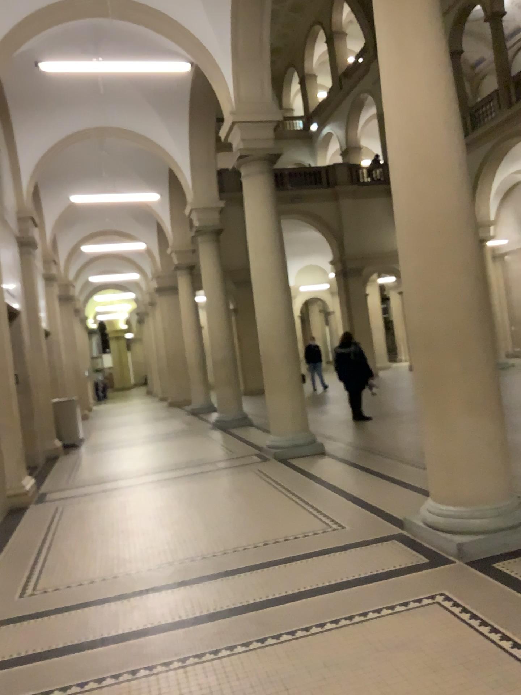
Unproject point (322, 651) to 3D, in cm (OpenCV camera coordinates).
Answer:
(30, 147, 274)

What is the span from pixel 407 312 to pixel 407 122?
1285mm

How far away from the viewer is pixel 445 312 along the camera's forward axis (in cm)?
389

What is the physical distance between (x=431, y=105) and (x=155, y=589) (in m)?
3.65

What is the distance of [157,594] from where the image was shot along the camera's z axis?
3.61 metres

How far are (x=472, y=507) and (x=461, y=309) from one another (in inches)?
51.9

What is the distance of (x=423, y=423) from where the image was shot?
3.96 metres

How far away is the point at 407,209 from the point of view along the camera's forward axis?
156 inches

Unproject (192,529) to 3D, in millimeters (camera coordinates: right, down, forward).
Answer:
(-559, 1588, 4863)

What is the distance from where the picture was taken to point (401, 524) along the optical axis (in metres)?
4.37

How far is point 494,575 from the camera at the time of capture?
10.8 feet

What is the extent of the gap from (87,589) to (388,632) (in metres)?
2.04

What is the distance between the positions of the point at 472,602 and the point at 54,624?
7.68 feet

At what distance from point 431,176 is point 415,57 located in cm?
83

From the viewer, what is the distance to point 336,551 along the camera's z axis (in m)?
3.98

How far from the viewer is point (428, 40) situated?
13.0ft

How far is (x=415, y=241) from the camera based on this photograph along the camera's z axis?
392 centimetres

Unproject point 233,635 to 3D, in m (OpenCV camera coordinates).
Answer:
(-0.13, 1.53, 3.00)
